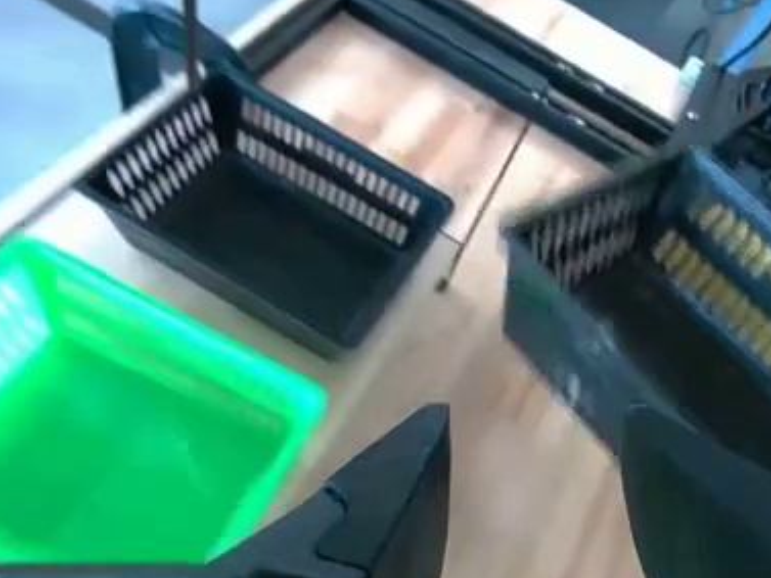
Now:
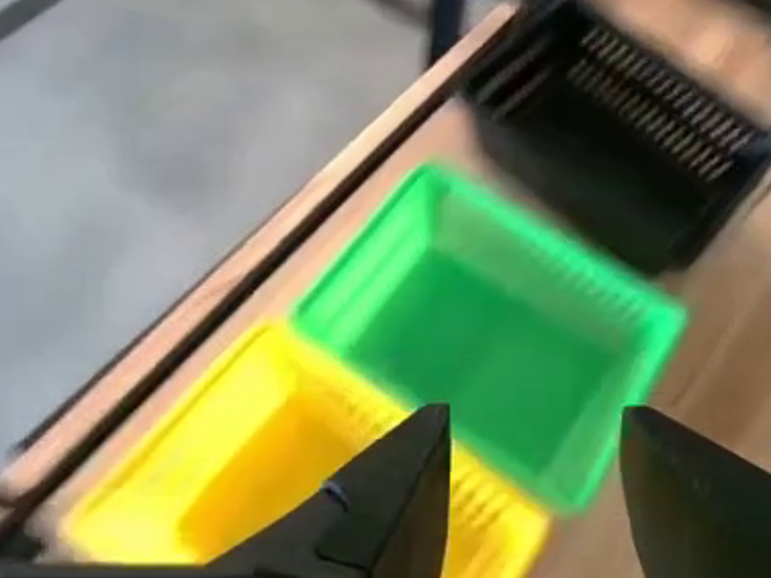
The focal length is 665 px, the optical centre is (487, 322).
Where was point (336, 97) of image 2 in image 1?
hidden
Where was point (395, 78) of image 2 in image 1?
hidden
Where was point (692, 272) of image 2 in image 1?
[391, 341]
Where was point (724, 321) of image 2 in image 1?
[424, 391]
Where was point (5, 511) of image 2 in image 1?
out of view
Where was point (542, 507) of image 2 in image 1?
out of view
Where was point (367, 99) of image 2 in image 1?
hidden
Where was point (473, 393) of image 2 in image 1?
[103, 502]
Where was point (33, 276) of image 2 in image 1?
out of view
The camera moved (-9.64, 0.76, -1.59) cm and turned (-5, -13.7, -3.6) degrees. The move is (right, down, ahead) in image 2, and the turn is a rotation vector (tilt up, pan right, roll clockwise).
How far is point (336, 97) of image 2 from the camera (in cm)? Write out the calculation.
Same point in image 1: hidden, so can't triangulate
Estimated depth ≈ 152.9 cm
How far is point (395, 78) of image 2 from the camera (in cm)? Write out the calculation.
Same point in image 1: hidden, so can't triangulate
Estimated depth ≈ 156.9 cm
